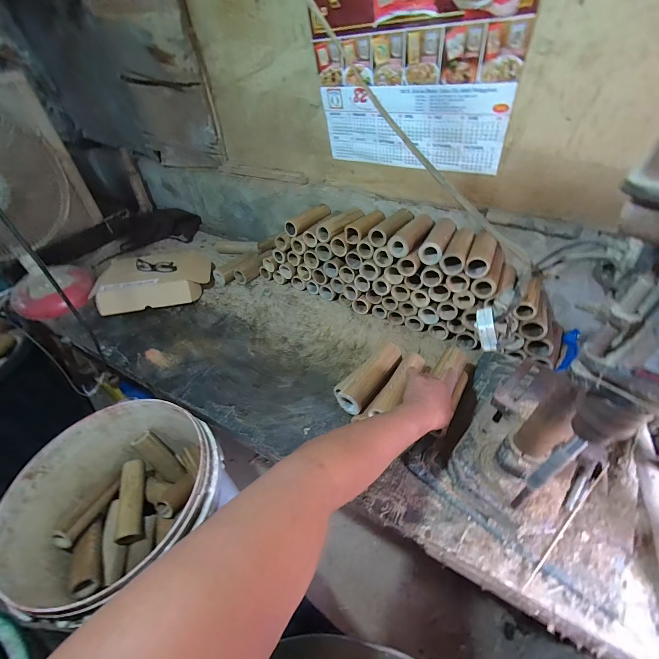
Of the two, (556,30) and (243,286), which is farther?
(243,286)

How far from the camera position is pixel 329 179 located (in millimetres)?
1009

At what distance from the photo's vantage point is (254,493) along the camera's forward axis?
288 mm

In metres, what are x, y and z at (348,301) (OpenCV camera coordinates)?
(0.059, -0.090, 0.953)

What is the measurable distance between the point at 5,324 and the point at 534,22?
61.18 inches

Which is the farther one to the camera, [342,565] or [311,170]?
[311,170]

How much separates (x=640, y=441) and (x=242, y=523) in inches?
31.20

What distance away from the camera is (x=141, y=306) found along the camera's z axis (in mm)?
938

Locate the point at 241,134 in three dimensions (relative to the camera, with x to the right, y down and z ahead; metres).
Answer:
(-0.310, -0.688, 1.059)

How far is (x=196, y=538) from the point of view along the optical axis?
236 millimetres

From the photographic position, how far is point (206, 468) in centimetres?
64.2

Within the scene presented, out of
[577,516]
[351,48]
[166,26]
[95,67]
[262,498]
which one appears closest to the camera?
[262,498]

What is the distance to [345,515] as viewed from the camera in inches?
38.79

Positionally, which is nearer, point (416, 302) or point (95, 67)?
point (416, 302)

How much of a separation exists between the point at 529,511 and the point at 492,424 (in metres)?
0.165

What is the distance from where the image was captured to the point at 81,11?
3.055 ft

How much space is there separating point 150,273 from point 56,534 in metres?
0.721

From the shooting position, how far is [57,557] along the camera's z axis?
0.648 m

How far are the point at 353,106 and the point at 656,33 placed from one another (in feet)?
1.825

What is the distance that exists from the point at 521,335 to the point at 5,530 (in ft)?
3.821

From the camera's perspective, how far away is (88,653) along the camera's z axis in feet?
0.519

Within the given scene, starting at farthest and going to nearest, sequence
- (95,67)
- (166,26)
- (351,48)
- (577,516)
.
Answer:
(95,67) > (166,26) > (351,48) > (577,516)

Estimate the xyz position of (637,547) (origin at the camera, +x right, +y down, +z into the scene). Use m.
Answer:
(0.494, 0.350, 0.482)
